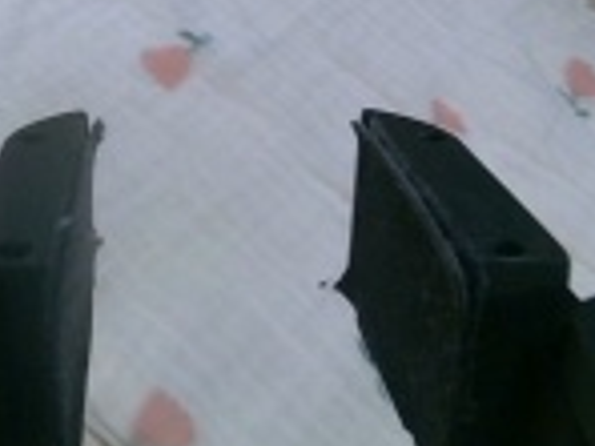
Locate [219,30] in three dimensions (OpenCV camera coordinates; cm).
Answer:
(-2.5, -6.0, 26.9)

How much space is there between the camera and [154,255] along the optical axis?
0.218 meters

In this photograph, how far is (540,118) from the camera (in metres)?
0.308

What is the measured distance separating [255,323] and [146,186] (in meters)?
0.045

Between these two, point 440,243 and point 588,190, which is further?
point 588,190

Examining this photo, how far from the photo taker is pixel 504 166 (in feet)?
0.943

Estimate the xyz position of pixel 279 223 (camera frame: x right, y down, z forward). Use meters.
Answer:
(-0.006, 0.000, 0.240)

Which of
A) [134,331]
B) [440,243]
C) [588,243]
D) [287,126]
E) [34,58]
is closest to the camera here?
[440,243]

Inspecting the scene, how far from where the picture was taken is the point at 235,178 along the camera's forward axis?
24.1cm

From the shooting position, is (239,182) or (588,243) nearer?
(239,182)

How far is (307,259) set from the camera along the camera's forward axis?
0.238 m

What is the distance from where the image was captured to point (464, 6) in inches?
12.81

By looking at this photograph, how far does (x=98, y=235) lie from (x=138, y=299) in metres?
0.019

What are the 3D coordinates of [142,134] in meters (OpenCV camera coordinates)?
(-0.043, -0.024, 0.236)

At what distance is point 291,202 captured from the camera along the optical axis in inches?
9.65

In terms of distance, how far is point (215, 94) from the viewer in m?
0.254

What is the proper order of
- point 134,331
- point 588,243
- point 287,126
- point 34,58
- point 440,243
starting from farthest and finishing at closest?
point 588,243, point 287,126, point 34,58, point 134,331, point 440,243

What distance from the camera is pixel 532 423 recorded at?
8.0 cm

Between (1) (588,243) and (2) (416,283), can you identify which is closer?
(2) (416,283)

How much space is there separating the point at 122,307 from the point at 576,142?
17.3cm

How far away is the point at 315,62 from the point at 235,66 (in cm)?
2.9

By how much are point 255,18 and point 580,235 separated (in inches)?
4.69
